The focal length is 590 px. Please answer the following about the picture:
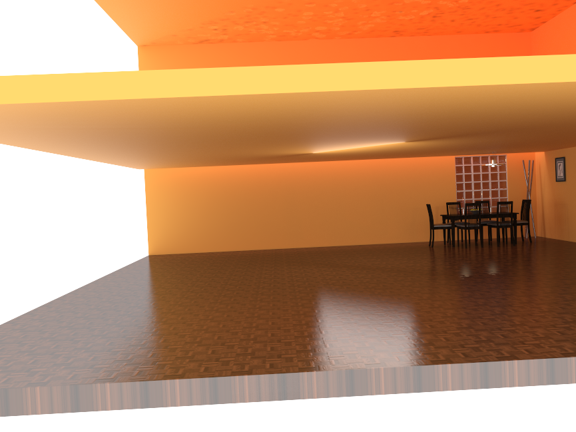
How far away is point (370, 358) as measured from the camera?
3.87 m

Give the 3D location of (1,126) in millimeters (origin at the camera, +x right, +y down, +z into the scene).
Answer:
(-2168, -681, 4511)

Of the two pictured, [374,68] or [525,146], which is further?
[525,146]

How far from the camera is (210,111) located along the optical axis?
4.21 meters

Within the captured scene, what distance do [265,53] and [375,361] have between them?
9170 mm

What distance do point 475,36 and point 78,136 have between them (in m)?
9.19

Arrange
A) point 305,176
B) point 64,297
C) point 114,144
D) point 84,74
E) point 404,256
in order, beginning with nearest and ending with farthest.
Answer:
point 84,74 < point 114,144 < point 64,297 < point 404,256 < point 305,176

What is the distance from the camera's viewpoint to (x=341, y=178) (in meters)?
12.0

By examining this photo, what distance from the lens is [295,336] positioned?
15.0 ft

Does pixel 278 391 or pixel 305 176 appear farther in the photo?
pixel 305 176

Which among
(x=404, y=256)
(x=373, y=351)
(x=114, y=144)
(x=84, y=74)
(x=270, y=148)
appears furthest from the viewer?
(x=404, y=256)

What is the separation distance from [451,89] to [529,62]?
487 mm

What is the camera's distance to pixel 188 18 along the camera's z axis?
10134mm

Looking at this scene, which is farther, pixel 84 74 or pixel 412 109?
pixel 412 109

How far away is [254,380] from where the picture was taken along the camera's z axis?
3.64 m

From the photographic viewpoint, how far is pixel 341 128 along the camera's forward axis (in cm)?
574

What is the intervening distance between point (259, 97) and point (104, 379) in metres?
2.01

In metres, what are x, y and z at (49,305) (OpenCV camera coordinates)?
(-2.62, 0.98, 6.56)

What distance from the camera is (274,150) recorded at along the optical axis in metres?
8.09

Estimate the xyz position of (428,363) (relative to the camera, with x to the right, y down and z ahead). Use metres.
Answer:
(0.88, 0.92, 3.70)

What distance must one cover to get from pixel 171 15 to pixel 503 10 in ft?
19.1

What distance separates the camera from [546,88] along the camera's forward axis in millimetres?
3812

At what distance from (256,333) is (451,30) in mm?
8959
